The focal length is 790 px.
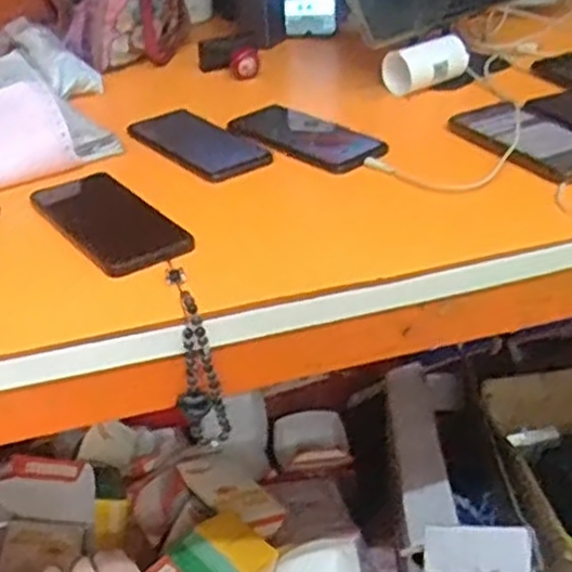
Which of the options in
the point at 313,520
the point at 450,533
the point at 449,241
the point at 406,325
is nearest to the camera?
the point at 406,325

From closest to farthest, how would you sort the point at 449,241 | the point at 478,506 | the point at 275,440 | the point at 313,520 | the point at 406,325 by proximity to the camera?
the point at 406,325, the point at 449,241, the point at 478,506, the point at 313,520, the point at 275,440

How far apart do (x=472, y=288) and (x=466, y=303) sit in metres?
0.01

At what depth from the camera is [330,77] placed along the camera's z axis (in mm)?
1156

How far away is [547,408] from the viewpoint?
4.054ft

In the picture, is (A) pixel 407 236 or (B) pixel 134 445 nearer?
(A) pixel 407 236

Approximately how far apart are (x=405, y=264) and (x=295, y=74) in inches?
19.99

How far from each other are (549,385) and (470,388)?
118mm

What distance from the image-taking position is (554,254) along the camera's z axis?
629mm

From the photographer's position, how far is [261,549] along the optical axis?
998 mm

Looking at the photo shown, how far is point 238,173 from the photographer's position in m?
0.76

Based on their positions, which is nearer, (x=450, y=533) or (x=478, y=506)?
(x=450, y=533)

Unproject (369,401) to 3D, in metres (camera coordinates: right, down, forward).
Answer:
(0.154, 0.213, 1.461)

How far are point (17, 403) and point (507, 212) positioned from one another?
17.11 inches

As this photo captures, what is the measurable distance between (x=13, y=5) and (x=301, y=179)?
0.65 metres

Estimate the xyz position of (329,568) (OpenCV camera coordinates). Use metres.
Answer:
(0.066, 0.423, 1.172)

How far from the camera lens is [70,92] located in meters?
0.93

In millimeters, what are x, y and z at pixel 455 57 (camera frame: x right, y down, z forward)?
(189, -254, 913)

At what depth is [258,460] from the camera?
1440mm

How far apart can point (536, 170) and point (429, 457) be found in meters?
0.51

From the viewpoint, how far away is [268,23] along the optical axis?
1.11 meters

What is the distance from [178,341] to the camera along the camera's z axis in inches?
21.92

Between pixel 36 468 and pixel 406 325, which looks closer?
pixel 406 325
